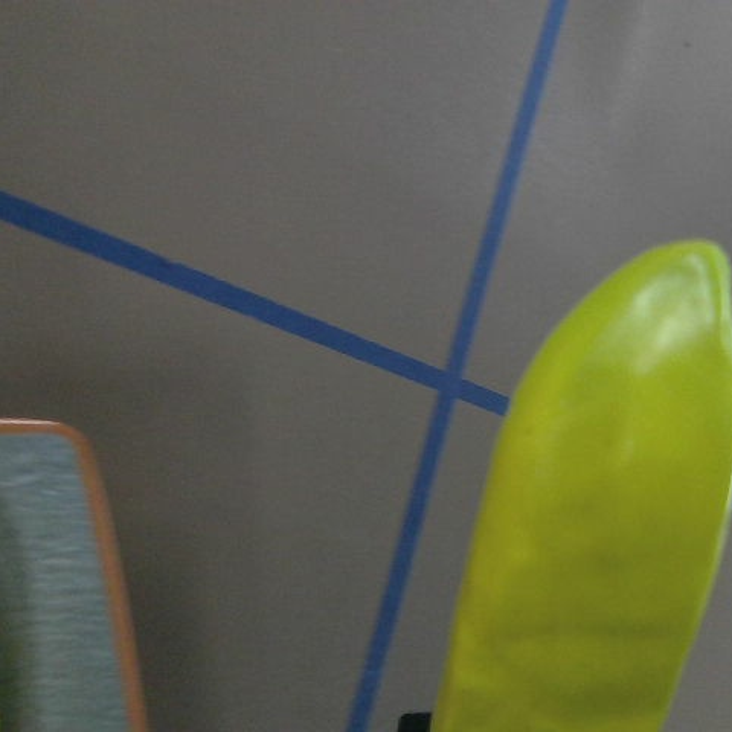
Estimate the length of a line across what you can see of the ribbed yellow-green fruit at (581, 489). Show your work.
Physical span ≈ 4.0 cm
Opposite edges: (491, 468), (726, 523)
Span in the image = sqrt((726 - 491)^2 + (523 - 468)^2) = 241 px
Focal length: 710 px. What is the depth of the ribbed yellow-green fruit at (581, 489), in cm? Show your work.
Distance = focal length * physical span / span in the image = 710 * 4.0 / 241 = 11.8 cm
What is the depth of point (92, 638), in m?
0.22
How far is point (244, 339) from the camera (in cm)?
29.7
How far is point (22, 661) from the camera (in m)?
0.21
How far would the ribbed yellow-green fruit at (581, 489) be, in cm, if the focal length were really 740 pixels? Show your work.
Distance = focal length * physical span / span in the image = 740 * 4.0 / 241 = 12.3 cm
